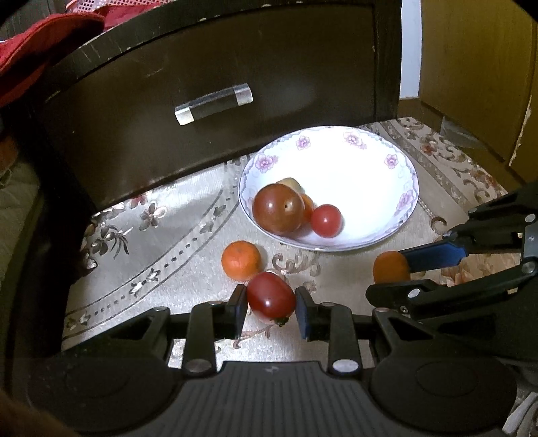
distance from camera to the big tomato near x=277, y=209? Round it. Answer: Looking through the camera, the big tomato near x=277, y=209 is about 18 cm away.
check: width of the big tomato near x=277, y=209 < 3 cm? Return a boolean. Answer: false
